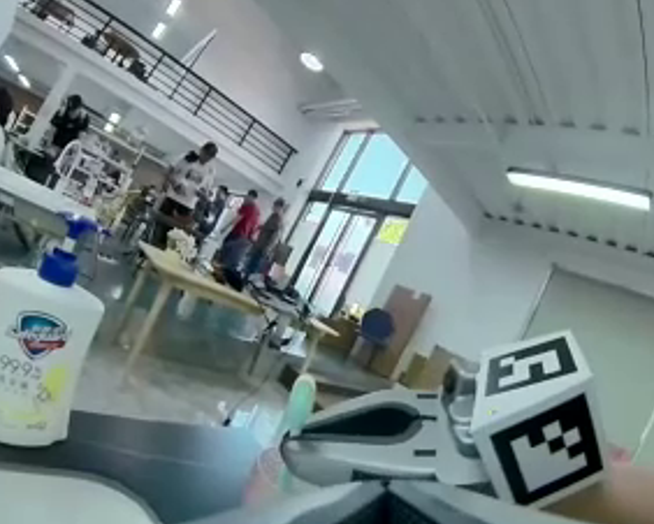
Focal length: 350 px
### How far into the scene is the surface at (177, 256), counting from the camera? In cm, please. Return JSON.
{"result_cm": 190.1}

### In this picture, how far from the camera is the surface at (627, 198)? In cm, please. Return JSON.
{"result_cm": 184.4}

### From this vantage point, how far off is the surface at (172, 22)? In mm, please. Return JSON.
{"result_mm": 6003}

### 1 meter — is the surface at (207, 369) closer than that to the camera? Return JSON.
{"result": false}

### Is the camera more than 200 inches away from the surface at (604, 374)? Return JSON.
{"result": false}

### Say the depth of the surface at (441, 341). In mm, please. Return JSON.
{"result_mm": 4039}

